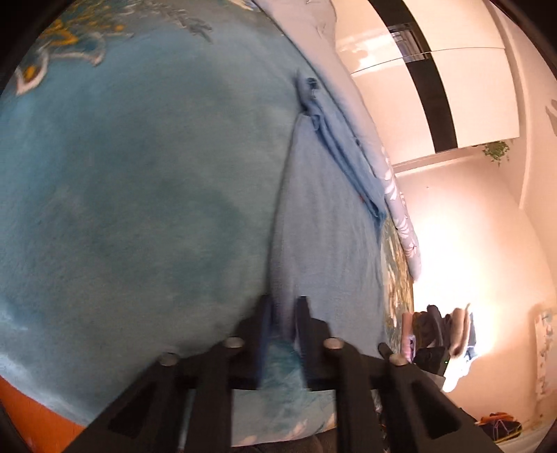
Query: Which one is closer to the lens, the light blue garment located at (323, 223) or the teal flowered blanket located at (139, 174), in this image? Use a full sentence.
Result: Looking at the light blue garment located at (323, 223) and the teal flowered blanket located at (139, 174), the camera sits closer to the teal flowered blanket.
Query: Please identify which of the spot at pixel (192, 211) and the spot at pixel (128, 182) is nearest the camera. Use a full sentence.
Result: Between the spot at pixel (192, 211) and the spot at pixel (128, 182), the lens is nearest to the spot at pixel (128, 182).
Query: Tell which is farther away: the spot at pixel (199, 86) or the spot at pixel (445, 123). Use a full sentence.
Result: Comparing the spot at pixel (199, 86) with the spot at pixel (445, 123), the object at greater depth is the spot at pixel (445, 123).
